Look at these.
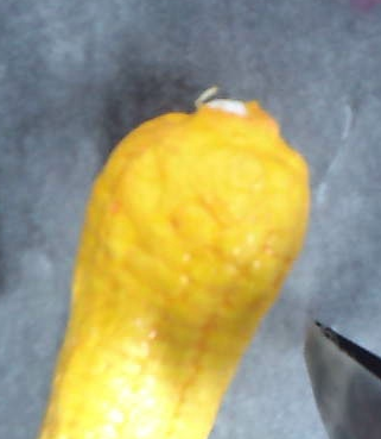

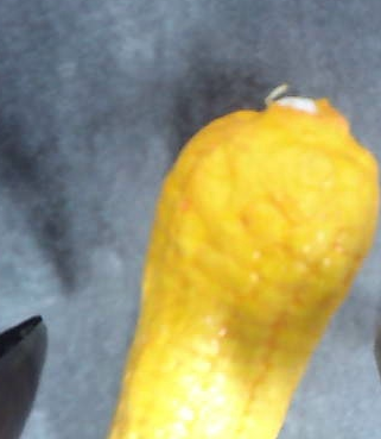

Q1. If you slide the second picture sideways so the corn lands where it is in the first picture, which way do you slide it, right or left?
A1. left

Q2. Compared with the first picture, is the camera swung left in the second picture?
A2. yes

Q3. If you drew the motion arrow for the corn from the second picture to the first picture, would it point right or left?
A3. left

